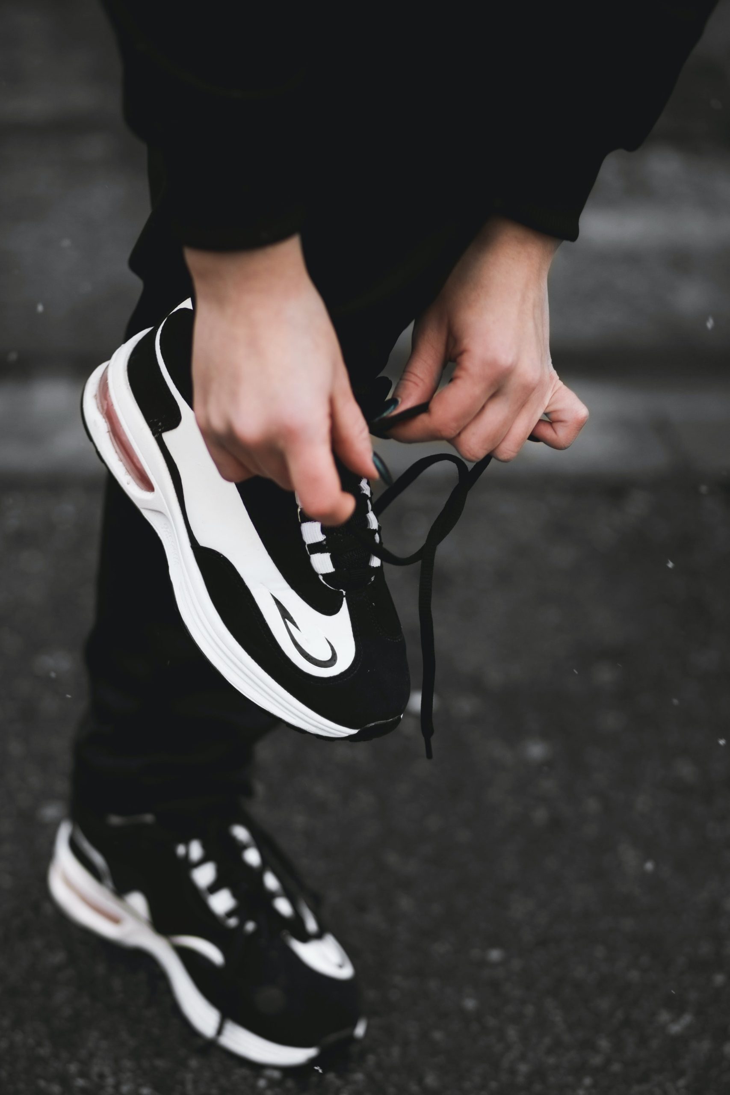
Q: how long is the black and white sneaker at (249,554) actually, not in the image
(Unit: cm) Just the number.
A: 25.9
Q: The black and white sneaker at (249,554): how wide? (Unit: cm) Just the number.
A: 12.2
Q: What's the camera's distance to the black and white sneaker at (249,554)? (Unit: cm) Just the number.
A: 77.6
Q: How far from the black shoelace at (369,544) is the black and white sneaker at (249,554)? (Unit: cm) Just the number.
A: 6.8
